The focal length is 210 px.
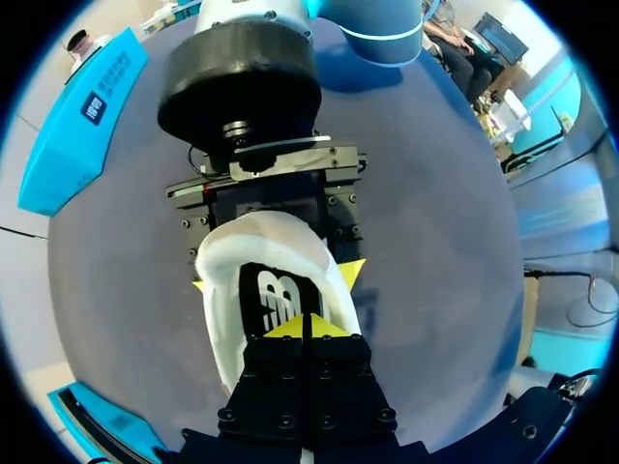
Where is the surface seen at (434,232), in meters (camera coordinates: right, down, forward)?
(0.135, -0.005, 0.188)

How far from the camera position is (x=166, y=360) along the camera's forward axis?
162 millimetres

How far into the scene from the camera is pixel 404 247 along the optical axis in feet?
0.61

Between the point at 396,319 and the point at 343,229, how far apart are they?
0.387 feet

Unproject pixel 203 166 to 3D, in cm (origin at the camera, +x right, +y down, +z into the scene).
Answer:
(-7.1, -4.8, 12.1)

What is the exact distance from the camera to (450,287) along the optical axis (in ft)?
0.59

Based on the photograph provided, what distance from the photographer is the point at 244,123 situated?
0.221ft

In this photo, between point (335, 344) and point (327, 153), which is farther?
point (327, 153)

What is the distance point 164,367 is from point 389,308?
26.3 cm

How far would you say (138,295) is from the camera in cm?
17.1

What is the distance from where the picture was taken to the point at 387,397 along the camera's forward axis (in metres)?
0.16

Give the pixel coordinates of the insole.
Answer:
[276,301]

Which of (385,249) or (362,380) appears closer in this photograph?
(362,380)

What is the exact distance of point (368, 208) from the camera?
0.19 metres

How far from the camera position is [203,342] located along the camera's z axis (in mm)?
168

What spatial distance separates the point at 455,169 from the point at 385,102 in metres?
0.12

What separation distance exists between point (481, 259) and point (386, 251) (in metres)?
0.14

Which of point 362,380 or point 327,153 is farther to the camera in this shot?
point 327,153
